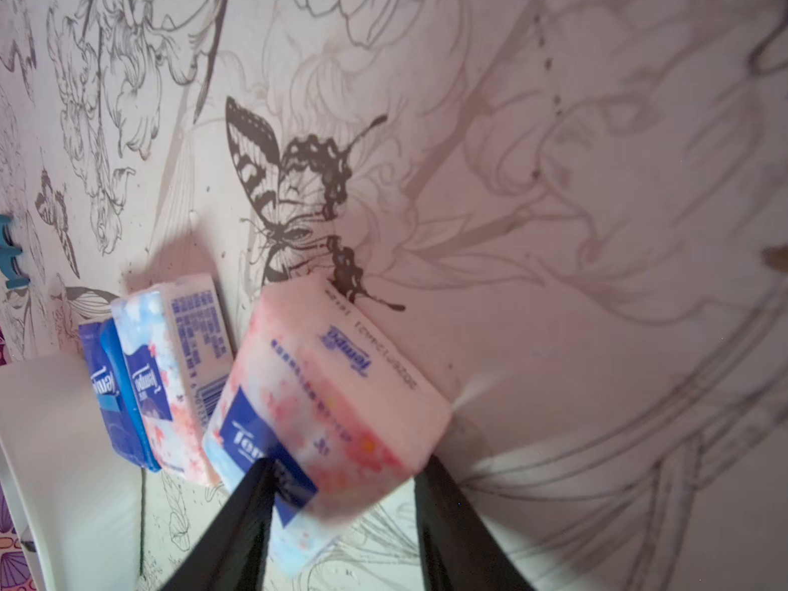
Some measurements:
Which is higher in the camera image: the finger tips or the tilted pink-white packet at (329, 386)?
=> the tilted pink-white packet at (329, 386)
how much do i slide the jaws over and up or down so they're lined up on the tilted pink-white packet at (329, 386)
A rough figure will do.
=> 4mm left, 33mm up
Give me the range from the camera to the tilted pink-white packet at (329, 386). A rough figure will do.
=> 79mm
